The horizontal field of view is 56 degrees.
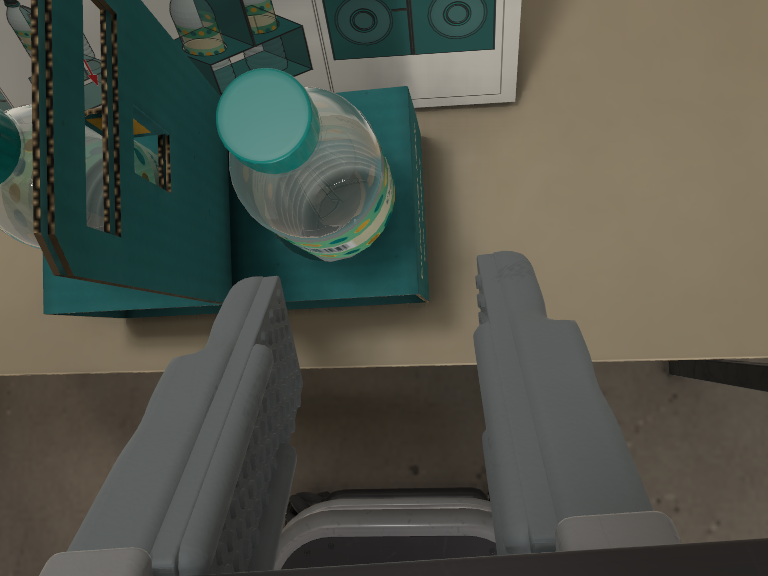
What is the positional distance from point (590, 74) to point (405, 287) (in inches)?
7.57

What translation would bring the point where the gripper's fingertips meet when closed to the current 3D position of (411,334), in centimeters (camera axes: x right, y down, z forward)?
(1.6, 2.1, 28.1)

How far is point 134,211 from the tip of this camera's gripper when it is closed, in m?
0.126

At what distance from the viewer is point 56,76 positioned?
19.2 cm

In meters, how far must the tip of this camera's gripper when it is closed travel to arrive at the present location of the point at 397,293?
0.197

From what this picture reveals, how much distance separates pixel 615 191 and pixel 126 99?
293mm

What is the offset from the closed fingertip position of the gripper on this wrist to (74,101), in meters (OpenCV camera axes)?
(-0.087, -0.060, 0.048)

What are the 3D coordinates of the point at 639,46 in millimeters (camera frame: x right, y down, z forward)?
(154, -146, 432)

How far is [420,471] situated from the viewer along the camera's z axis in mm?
1217

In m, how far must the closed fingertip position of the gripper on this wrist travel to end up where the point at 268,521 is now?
0.051

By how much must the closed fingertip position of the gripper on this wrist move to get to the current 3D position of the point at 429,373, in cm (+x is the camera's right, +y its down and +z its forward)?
(7.8, 13.9, 107.3)

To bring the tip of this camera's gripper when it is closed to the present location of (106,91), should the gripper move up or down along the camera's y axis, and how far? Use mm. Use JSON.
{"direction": "up", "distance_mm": 70}

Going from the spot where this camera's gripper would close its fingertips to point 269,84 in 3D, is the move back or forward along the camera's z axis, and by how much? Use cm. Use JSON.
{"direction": "forward", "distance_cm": 7.7}

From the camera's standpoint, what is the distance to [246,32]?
39.7 centimetres

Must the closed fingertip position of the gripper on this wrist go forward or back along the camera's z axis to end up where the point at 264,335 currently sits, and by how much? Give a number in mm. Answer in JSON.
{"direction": "back", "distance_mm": 23}

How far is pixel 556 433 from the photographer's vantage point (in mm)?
92

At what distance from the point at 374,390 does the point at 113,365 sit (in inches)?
31.76

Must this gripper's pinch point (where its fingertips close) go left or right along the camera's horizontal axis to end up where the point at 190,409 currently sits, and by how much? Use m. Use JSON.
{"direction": "left", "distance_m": 0.029}

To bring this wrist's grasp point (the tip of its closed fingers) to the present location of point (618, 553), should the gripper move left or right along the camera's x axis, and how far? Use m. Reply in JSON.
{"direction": "right", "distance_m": 0.020}

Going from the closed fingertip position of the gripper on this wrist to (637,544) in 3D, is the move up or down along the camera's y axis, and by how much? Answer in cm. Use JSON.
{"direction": "down", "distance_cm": 1.9}
